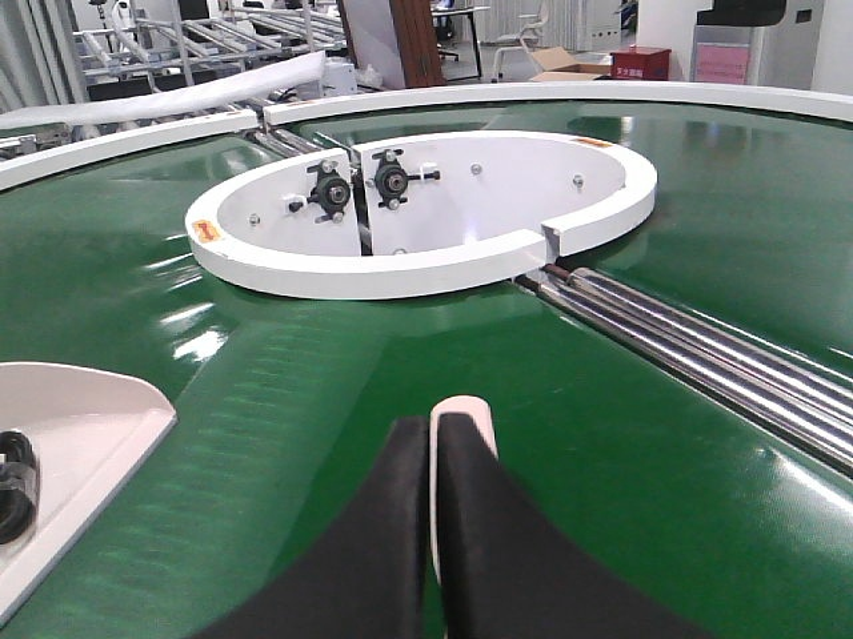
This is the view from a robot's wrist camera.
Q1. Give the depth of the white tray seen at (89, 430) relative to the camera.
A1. Estimated at 512mm.

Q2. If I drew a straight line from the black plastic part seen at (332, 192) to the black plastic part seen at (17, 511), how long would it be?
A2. It comes to 752mm.

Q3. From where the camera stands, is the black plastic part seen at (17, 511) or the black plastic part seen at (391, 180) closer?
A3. The black plastic part seen at (17, 511) is the nearer one.

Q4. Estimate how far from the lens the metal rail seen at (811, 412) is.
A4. Depth: 469mm.

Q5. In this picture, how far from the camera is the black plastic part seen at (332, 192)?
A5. Around 1092mm.

